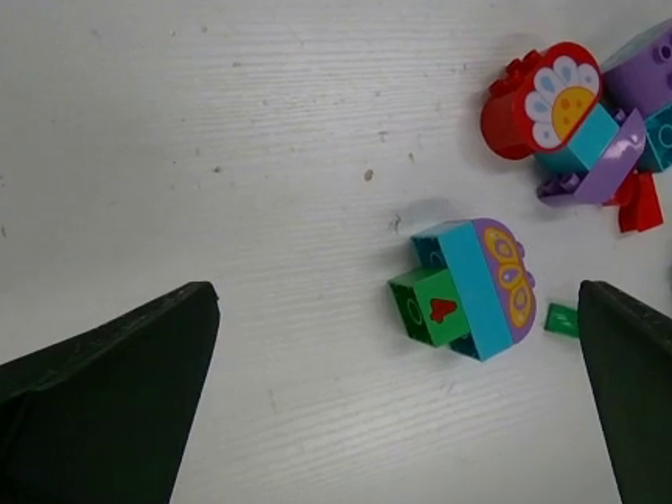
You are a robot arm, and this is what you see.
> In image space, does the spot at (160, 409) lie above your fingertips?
no
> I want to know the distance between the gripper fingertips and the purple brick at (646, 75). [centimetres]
23.6 cm
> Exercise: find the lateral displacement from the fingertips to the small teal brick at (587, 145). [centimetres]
9.4 cm to the right
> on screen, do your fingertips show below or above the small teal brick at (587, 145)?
below
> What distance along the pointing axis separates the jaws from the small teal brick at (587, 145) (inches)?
5.8 in
